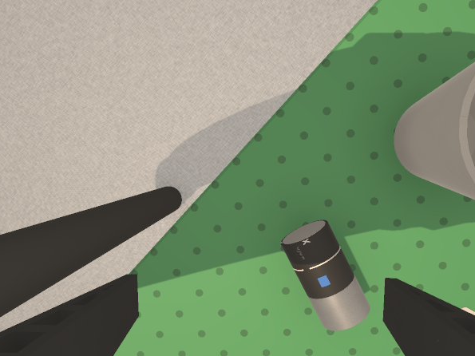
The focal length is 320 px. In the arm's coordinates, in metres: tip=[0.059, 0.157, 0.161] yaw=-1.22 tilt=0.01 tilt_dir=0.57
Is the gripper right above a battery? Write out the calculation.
Battery: pixel (326, 275)
Spot straight below the gripper: (259, 237)
Error right in the image ~ 0.039 m
Error up in the image ~ -0.014 m
Image right, in the arm's axes = (cos(yaw), sin(yaw)) = (cos(-1.22), sin(-1.22)) = (0.344, -0.939)
Image up, in the arm's axes = (-sin(yaw), cos(yaw)) = (0.939, 0.344)
Move = error right * image right + error up * image up = 0.039 * (0.344, -0.939) + (-0.014) * (0.939, 0.344) = (0.000, -0.041) m
Goal = tip + move = (0.059, 0.157) + (0.000, -0.041) = (0.059, 0.116) m
Distance to move = sqrt(0.000**2 + (-0.041)**2) = 0.041 m
Lined up (within 0.02 m)? 0.041 >= 0.02, so no
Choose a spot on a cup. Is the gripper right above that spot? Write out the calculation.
Cup: pixel (444, 132)
Spot straight below the gripper: (259, 237)
Error right in the image ~ 0.078 m
Error up in the image ~ 0.066 m
Image right, in the arm's axes = (cos(yaw), sin(yaw)) = (cos(-1.22), sin(-1.22)) = (0.344, -0.939)
Image up, in the arm's axes = (-sin(yaw), cos(yaw)) = (0.939, 0.344)
Move = error right * image right + error up * image up = 0.078 * (0.344, -0.939) + 0.066 * (0.939, 0.344) = (0.089, -0.051) m
Goal = tip + move = (0.059, 0.157) + (0.089, -0.051) = (0.148, 0.106) m
Distance to move = sqrt(0.089**2 + (-0.051)**2) = 0.103 m
Lined up (within 0.02 m)? 0.103 >= 0.02, so no
